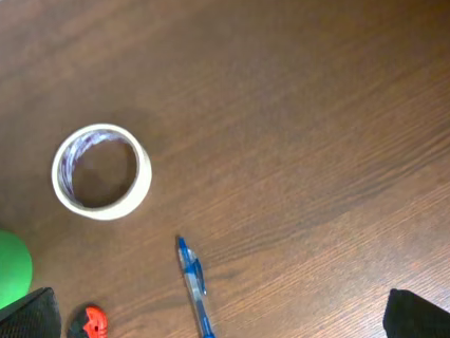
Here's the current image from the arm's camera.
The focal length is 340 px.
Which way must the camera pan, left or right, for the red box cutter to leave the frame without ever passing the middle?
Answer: right
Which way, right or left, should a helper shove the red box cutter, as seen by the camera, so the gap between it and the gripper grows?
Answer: left
